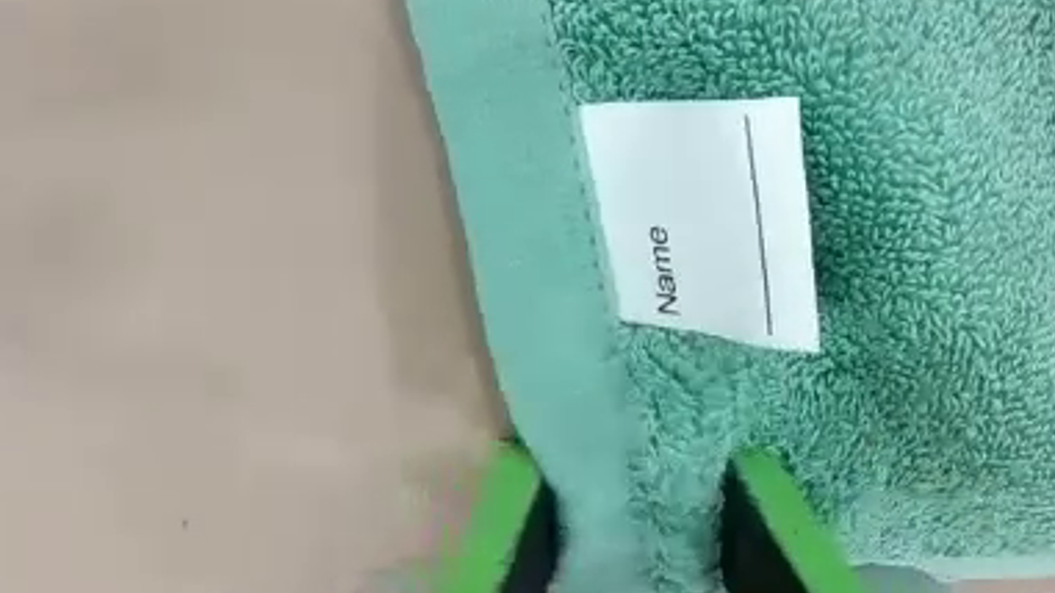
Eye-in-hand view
> Pulling the white label at (699, 181) toward the side edge of the photo it's closest to: right or left?
right
> Going by the picture, should the white label at (699, 181) be shifted right or left to make it less off-centre?
left
